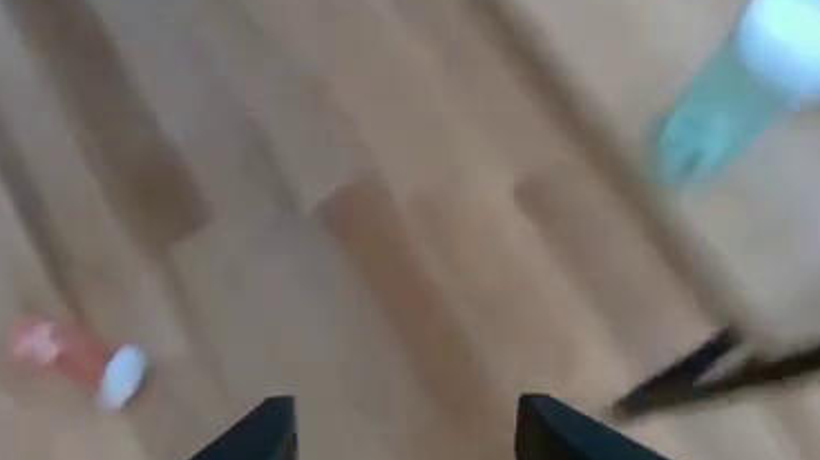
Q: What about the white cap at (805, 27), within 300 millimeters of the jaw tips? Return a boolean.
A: true
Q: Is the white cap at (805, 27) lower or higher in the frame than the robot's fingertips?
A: higher
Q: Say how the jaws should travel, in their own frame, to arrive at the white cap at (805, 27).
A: 91 millimeters right, 56 millimeters up, 76 millimeters forward
